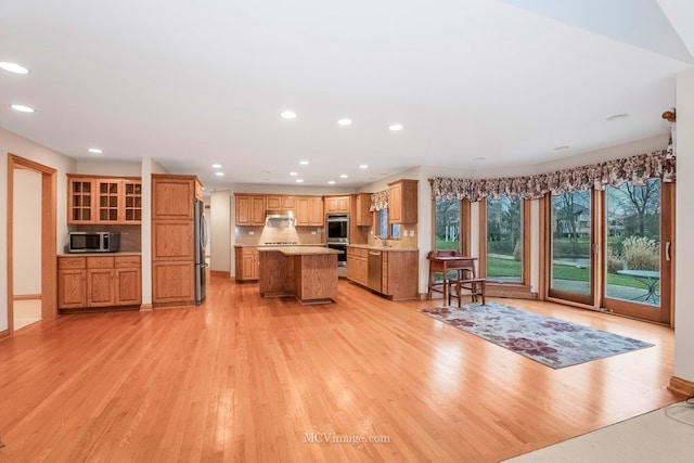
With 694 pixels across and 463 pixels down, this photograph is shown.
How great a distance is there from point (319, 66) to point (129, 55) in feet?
4.28

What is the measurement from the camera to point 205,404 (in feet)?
7.81

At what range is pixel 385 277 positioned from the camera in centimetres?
618

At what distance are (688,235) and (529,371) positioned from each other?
1.63m

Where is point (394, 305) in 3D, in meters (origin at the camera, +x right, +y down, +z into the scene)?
(0.81, 1.27, 5.66)

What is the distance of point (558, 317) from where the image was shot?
15.9 feet

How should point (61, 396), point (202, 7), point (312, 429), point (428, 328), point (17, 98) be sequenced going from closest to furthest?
point (202, 7), point (312, 429), point (61, 396), point (17, 98), point (428, 328)

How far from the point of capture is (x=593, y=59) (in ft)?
7.68

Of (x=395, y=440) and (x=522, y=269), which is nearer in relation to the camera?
(x=395, y=440)

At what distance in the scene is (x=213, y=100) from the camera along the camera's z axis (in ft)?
10.0

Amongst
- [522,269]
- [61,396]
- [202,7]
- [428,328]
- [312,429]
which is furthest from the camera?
[522,269]

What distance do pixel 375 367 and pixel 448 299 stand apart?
3133 mm

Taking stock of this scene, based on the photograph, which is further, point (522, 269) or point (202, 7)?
point (522, 269)

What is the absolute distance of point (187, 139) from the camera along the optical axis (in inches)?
173

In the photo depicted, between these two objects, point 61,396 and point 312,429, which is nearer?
point 312,429

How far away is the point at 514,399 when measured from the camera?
2480 millimetres

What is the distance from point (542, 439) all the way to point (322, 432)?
1348mm

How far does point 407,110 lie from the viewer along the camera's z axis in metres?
3.31

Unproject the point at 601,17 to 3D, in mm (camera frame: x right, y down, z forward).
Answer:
(1540, -1293, 1990)

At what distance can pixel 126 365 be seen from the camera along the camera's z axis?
3.08 metres

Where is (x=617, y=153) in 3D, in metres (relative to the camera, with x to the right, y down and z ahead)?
(3.96, -1.14, 4.82)

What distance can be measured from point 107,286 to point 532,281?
24.1 feet

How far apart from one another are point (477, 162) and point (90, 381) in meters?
5.99
